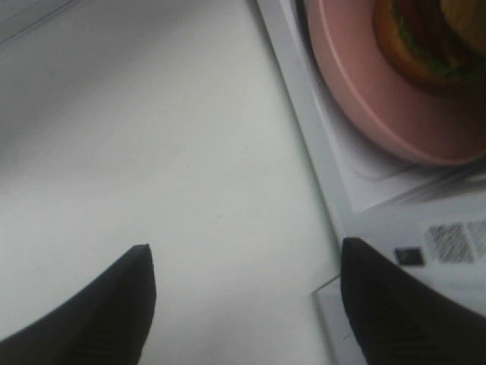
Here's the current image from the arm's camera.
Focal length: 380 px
> Tell me how much farther the gripper must advance to line up with the burger located at (433, 38). I need it in inches.
7.8
> To aim straight at the burger located at (433, 38), how far up or down in the tool frame should the gripper travel? I need it in inches.
2.4 up
> Does the burger located at (433, 38) appear on the left or right relative to the tool tip?
right
